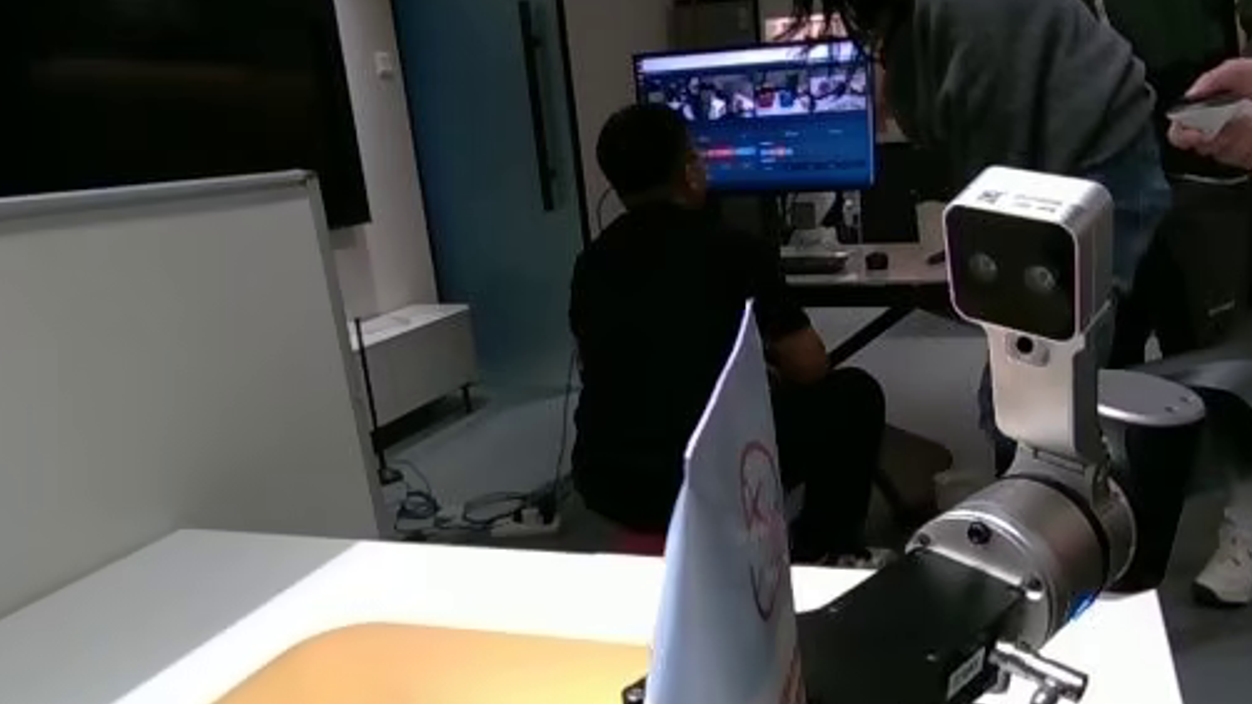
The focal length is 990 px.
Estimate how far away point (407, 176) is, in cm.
377.9
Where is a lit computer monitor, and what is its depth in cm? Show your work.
Pixel: (751, 116)
Endpoints: (751, 45), (763, 189)
Apparent size = √((763 − 751)² + (189 − 45)²) = 144 px
True size ≈ 32.7 cm
Depth = focal length × true size / apparent size = 990 × 32.7 / 144 = 224.8 cm
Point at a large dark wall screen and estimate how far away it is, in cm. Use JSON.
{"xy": [123, 33], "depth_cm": 253.6}
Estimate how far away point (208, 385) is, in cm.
105.6
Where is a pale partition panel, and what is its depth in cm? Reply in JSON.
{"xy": [150, 370], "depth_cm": 98.3}
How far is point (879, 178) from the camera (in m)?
2.504
